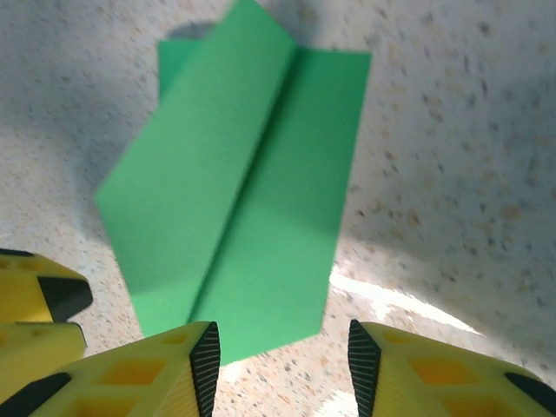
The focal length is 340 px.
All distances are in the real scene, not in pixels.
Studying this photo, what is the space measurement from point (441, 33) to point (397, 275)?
0.069 m

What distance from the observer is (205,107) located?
0.119 meters

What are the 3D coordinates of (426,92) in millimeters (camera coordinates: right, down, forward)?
(40, -32, 91)

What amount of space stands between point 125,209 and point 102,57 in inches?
3.71

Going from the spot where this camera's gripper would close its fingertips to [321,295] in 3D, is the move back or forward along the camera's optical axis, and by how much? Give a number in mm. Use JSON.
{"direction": "forward", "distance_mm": 33}

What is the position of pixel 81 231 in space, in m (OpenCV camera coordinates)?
(-0.139, 0.014, 0.236)

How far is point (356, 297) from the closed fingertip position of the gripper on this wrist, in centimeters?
3.6

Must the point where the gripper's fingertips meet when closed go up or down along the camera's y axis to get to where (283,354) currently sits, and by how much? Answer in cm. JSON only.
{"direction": "down", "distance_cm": 2.6}

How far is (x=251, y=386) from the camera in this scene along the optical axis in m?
0.162

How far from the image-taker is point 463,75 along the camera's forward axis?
85 millimetres

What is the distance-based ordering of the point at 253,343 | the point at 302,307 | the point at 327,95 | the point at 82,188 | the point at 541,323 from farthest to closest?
the point at 82,188 → the point at 253,343 → the point at 302,307 → the point at 327,95 → the point at 541,323

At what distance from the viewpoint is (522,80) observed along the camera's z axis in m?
0.078

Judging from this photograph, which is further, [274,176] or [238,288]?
[238,288]

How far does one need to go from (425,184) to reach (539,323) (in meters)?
0.046

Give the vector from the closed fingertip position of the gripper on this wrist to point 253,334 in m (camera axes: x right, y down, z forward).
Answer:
(-0.013, 0.020, 0.058)

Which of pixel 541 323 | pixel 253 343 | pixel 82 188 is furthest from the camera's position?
pixel 82 188

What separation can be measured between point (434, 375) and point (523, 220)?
0.045 m

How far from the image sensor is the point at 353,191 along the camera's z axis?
4.31 inches

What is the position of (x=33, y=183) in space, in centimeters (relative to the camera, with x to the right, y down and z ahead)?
(-19.6, -2.3, 26.9)

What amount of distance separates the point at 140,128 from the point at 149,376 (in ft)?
0.431

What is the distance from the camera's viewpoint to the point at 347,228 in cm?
11.4

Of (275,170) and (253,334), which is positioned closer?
(275,170)

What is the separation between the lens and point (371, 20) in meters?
0.095

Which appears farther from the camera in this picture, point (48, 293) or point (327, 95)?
point (48, 293)

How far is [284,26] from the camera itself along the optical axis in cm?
11.1

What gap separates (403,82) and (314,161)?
3.6cm

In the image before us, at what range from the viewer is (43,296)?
16.2 cm
